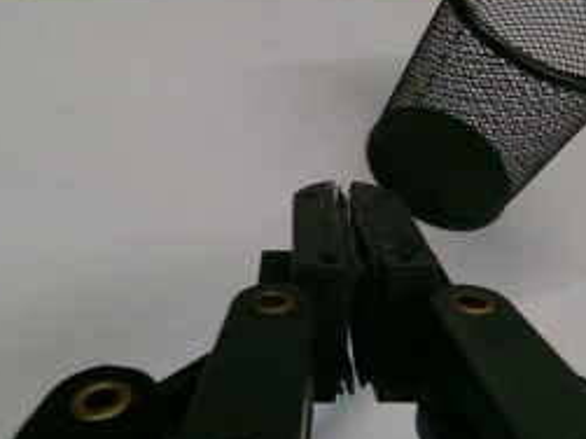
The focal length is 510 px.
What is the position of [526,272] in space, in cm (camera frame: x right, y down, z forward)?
(11.7, 2.6, 25.0)

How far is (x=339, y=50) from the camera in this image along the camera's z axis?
0.32 metres

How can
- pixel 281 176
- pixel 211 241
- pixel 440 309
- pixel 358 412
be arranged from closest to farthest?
pixel 440 309 < pixel 358 412 < pixel 211 241 < pixel 281 176

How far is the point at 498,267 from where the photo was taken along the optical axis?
0.813 feet

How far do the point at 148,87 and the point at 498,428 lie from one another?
0.25m

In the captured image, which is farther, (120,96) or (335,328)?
(120,96)

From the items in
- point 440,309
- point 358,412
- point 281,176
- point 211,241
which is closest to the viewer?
point 440,309

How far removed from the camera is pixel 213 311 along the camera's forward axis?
0.651 feet

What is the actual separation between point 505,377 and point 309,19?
1.026ft

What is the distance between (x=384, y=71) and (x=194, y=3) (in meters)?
0.12

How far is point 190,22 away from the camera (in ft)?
0.98

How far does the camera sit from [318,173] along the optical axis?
25.4cm

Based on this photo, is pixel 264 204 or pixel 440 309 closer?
pixel 440 309

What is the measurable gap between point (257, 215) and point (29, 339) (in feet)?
0.33

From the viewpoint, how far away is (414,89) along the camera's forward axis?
0.734 feet

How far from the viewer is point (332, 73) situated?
30.3cm

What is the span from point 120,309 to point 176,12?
190mm

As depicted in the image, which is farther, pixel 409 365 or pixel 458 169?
pixel 458 169

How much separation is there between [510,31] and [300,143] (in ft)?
0.39

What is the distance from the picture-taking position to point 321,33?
32.3 centimetres

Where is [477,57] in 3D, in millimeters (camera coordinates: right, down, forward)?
(69, -61, 188)

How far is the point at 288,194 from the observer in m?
0.24

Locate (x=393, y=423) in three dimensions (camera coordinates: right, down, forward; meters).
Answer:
(0.038, 0.078, 0.190)
